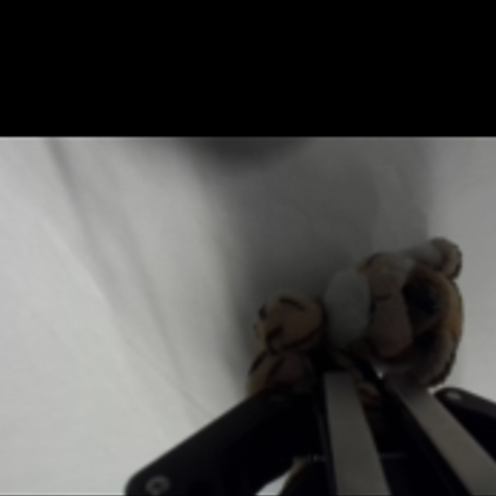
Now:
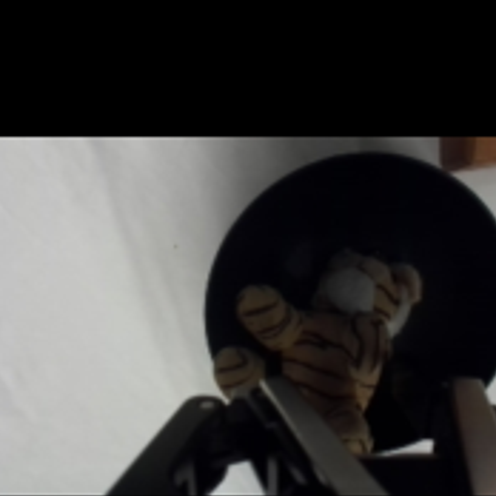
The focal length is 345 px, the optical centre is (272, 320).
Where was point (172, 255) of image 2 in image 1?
out of view
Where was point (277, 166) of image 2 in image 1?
out of view
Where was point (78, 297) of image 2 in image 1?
out of view
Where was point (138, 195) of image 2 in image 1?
out of view
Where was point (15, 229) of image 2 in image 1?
out of view
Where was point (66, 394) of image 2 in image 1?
out of view
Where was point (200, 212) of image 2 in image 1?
out of view
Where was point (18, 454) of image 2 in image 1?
out of view
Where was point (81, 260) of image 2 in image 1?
out of view
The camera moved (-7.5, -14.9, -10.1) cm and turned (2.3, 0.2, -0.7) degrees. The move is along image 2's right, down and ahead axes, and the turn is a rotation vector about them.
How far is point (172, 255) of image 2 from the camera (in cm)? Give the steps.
Match in image 1: out of view, so can't triangulate
Depth by eye ≈ 25.4 cm
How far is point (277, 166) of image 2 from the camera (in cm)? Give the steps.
Match in image 1: out of view, so can't triangulate
Depth by eye ≈ 23.7 cm
